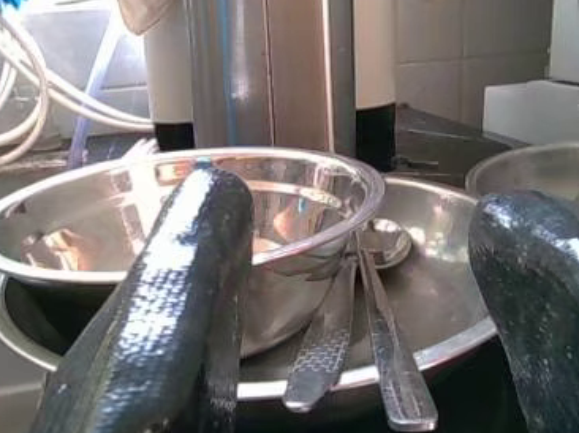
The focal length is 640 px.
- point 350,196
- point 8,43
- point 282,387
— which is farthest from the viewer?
point 8,43

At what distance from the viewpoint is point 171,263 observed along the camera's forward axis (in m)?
0.07

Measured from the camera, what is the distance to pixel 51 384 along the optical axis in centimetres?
6.4

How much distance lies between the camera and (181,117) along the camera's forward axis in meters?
0.51

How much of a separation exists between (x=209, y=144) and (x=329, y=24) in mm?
107

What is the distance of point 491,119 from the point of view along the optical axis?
63.1 cm

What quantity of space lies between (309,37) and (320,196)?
157 mm

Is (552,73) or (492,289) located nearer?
(492,289)

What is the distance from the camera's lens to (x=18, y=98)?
0.55 m

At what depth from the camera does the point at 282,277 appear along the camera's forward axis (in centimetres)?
19.8

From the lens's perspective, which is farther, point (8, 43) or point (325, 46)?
point (8, 43)

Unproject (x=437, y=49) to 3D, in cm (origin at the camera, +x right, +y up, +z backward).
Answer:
(16.4, 18.6, -70.1)

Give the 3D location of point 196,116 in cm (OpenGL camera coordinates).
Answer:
(-6.0, 6.5, -40.9)

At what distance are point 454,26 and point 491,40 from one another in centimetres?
4.9

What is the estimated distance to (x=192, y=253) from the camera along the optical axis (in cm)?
7.3

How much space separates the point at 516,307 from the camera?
0.277 ft

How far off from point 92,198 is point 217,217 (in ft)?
0.58

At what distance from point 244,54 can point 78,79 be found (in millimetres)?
238

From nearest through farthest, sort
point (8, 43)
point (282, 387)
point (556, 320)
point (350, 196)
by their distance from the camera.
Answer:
1. point (556, 320)
2. point (282, 387)
3. point (350, 196)
4. point (8, 43)

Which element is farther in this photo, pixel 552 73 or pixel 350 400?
pixel 552 73

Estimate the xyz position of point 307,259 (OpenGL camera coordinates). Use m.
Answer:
(0.006, -0.013, -0.199)

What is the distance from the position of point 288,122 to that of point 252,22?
0.07m

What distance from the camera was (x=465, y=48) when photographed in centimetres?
70.8
